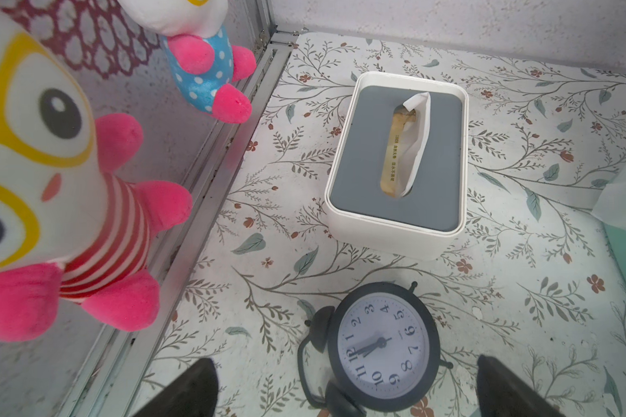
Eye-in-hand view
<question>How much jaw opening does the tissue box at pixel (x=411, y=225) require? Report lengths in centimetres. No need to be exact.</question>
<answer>12 cm</answer>
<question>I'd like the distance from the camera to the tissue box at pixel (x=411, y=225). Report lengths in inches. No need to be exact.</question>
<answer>9 in</answer>
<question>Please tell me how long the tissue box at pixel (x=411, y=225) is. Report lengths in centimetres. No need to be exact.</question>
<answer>18 cm</answer>
